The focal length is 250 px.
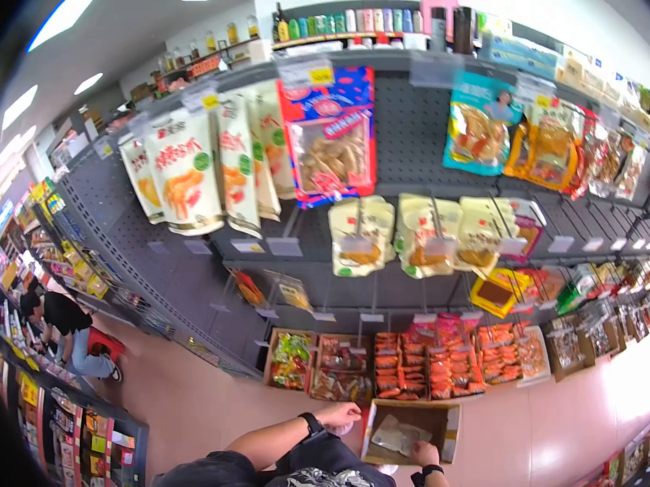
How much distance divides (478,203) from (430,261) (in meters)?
0.196

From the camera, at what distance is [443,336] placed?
0.980 metres

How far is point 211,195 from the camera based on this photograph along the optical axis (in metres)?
0.449

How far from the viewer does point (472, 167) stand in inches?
18.04

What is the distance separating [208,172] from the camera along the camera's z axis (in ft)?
1.404

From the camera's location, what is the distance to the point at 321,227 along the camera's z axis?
74.6 cm

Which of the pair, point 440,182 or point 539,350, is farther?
point 539,350

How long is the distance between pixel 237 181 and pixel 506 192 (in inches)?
25.05

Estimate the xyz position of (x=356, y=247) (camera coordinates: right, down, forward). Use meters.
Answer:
(0.079, 0.011, 0.621)

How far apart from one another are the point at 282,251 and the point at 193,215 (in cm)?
20.0

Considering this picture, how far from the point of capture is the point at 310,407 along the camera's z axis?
110.5cm

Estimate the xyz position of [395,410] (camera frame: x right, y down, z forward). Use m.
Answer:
(0.274, 0.699, 0.837)

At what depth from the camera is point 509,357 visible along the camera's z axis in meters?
0.984

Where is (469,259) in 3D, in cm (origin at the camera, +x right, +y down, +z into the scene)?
(38.8, 4.2, 59.2)

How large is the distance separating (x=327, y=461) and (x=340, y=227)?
0.550m

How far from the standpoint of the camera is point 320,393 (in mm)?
1156

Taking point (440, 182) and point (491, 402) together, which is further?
point (491, 402)

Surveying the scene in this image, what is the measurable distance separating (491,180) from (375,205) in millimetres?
323

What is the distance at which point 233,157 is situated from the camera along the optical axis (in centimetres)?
37.8

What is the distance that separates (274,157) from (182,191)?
0.197m
